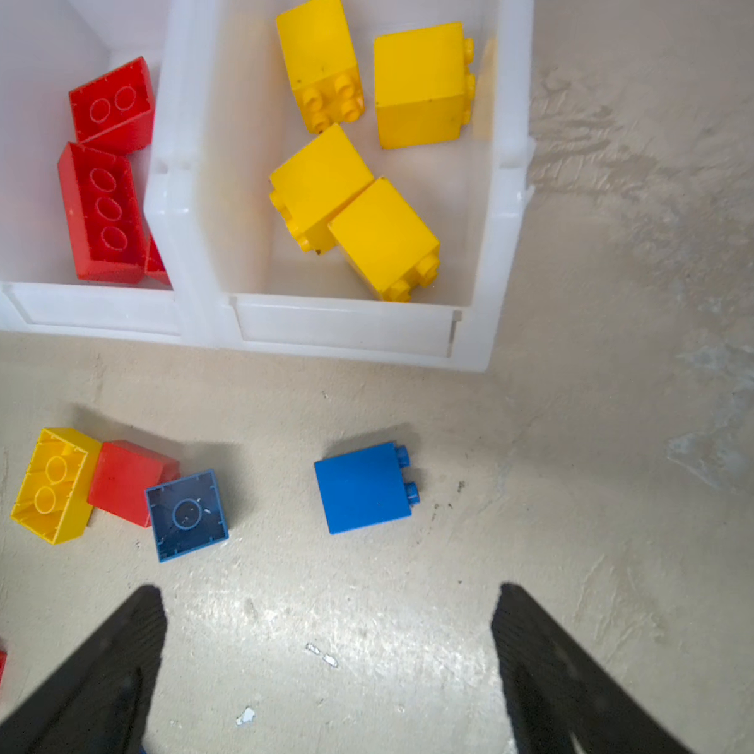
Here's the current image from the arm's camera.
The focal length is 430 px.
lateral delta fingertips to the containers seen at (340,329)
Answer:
0.6 centimetres right
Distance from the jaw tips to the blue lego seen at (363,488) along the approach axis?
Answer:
About 8.9 centimetres
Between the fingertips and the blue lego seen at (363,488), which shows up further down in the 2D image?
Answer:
The fingertips
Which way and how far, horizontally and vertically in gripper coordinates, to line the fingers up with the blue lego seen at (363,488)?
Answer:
1.7 centimetres right, 4.3 centimetres down
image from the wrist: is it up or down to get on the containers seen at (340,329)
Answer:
Up
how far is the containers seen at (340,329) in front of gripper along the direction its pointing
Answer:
About 10.4 centimetres
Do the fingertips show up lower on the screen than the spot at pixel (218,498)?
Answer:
Yes
